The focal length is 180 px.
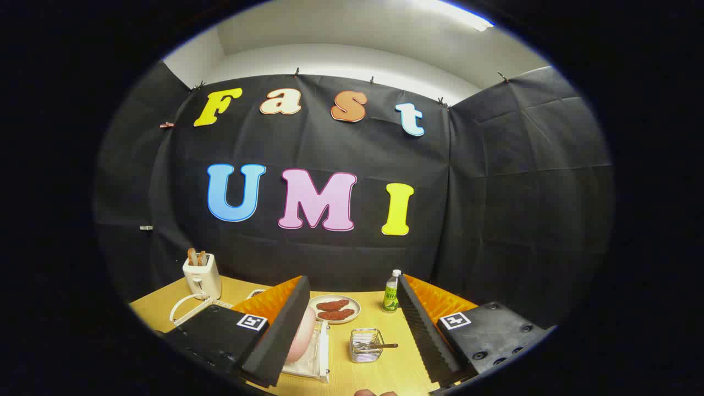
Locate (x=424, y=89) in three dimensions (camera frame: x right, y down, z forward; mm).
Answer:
(495, -981, 1001)

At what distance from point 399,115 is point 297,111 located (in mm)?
574

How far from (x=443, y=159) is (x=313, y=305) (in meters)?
1.104

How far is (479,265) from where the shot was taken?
73.4 centimetres

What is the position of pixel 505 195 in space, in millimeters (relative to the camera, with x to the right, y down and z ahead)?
(737, -56, 670)

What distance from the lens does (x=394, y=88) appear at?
0.916 metres

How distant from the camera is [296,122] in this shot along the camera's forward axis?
2.529ft

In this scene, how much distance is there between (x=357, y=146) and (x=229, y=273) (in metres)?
0.996

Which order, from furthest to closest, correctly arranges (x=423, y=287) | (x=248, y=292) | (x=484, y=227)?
(x=484, y=227)
(x=248, y=292)
(x=423, y=287)

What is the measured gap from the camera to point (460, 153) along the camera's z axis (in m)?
0.936

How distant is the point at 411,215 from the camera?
915 millimetres

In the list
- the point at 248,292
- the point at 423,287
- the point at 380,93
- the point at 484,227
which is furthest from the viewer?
the point at 380,93

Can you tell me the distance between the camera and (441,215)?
3.185 ft

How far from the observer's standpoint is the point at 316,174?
79.4 centimetres

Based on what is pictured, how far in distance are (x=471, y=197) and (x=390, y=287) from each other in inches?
28.04

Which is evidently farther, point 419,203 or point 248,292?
point 419,203

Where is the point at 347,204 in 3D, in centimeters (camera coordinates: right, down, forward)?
(-4.4, -0.2, 82.6)

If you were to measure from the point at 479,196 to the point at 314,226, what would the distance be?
87.0 cm

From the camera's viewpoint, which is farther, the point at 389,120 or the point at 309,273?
the point at 389,120

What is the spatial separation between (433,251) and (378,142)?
0.765m

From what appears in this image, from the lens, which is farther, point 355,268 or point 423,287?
point 355,268

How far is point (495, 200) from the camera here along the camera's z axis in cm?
72.4

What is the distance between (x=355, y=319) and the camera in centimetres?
52.3
